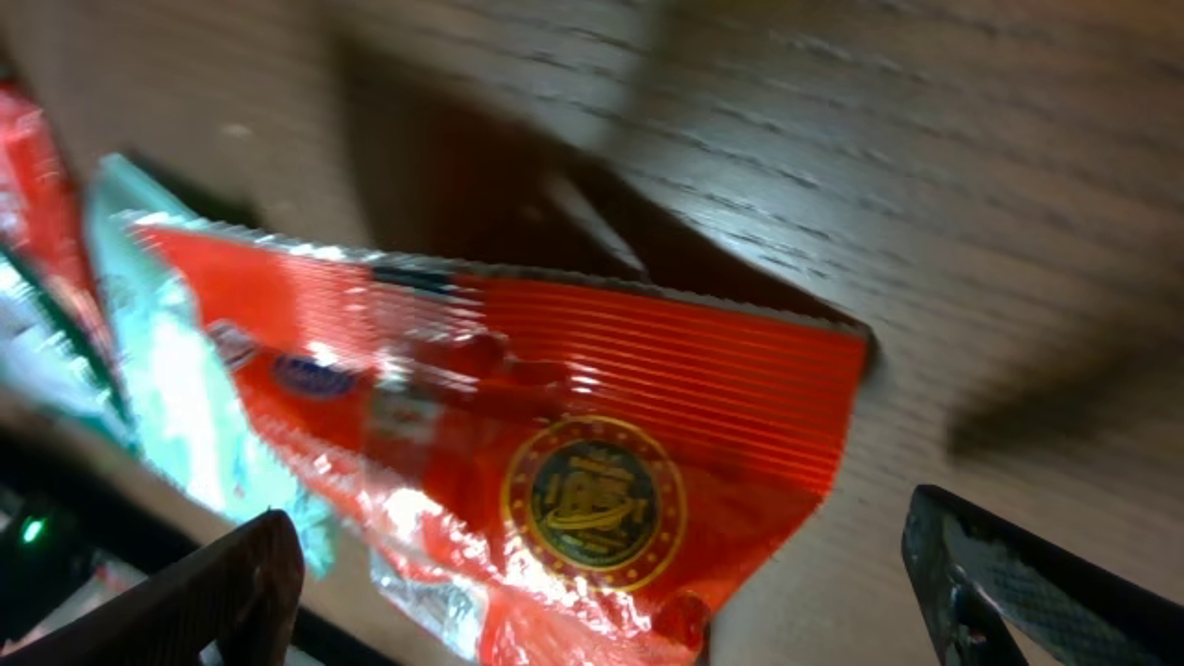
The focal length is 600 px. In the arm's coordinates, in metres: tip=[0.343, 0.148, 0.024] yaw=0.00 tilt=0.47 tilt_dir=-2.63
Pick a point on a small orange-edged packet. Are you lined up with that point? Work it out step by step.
Small orange-edged packet: at (568, 431)
Where the gripper would land: (585, 550)
Error right in the image: about -0.008 m
Error up in the image: about 0.012 m
Image right, in the arm's axes = (cos(yaw), sin(yaw)) = (cos(0.00), sin(0.00)) = (1.000, 0.000)
Image up, in the arm's axes = (-sin(yaw), cos(yaw)) = (0.000, 1.000)
Move = error right * image right + error up * image up = -0.008 * (1.000, 0.000) + 0.012 * (0.000, 1.000) = (-0.008, 0.012) m
Goal = tip + move = (0.343, 0.148) + (-0.008, 0.012) = (0.335, 0.160) m
Distance to move = sqrt((-0.008)^2 + 0.012^2) = 0.014 m
Lined up (within 0.02 m)? 0.014 < 0.02, so yes
